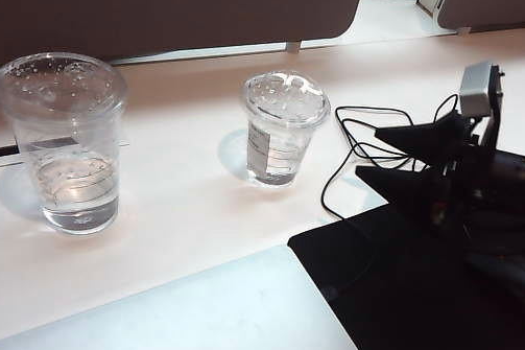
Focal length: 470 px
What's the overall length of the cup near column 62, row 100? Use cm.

Roughly 15.4 cm

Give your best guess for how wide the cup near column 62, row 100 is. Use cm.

Roughly 8.1 cm

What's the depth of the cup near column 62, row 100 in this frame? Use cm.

Roughly 35.9 cm

